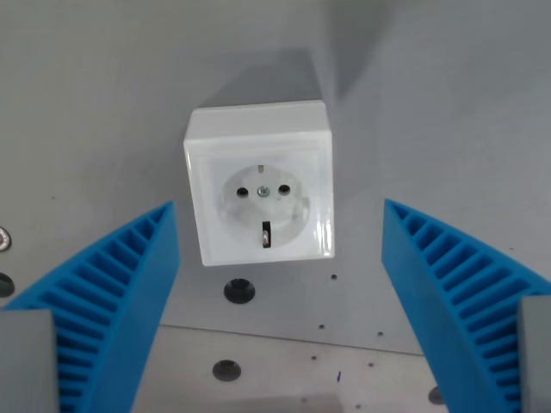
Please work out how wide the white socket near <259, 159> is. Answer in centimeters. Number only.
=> 5.9
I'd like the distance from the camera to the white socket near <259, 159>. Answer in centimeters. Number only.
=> 21.3
